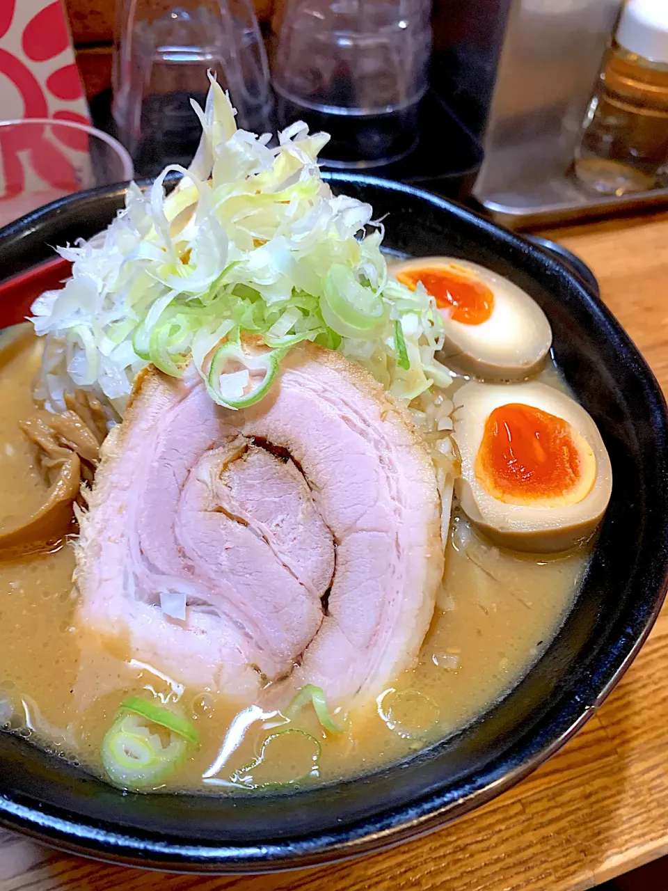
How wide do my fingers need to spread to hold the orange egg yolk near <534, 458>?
roughly 32 millimetres
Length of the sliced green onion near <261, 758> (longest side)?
roughly 22 millimetres
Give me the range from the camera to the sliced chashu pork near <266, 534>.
roughly 246 millimetres
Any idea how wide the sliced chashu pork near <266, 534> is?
roughly 86 millimetres
